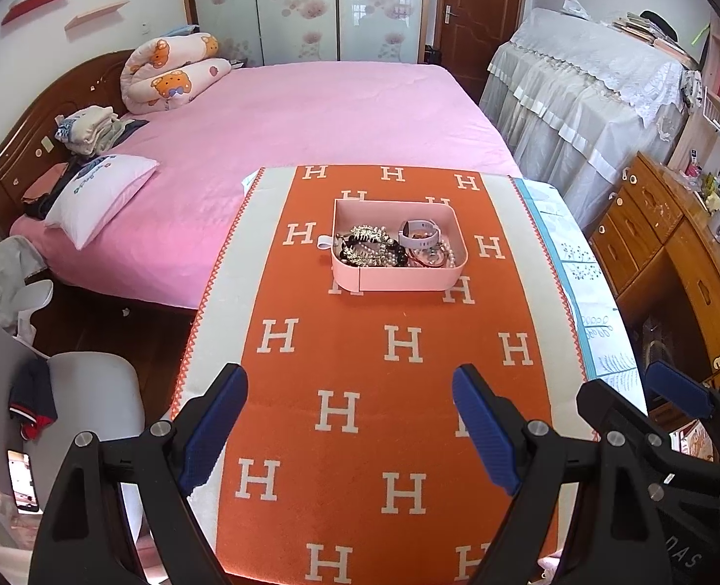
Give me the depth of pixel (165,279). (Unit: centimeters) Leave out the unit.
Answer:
70.7
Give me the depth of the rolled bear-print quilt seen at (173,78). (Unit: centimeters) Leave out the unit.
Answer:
111.3
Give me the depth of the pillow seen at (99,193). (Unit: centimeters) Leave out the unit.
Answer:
60.1
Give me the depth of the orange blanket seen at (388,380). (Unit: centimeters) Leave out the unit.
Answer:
32.5
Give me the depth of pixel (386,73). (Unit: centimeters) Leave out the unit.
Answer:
138.4
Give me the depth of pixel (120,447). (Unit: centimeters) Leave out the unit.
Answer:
6.0
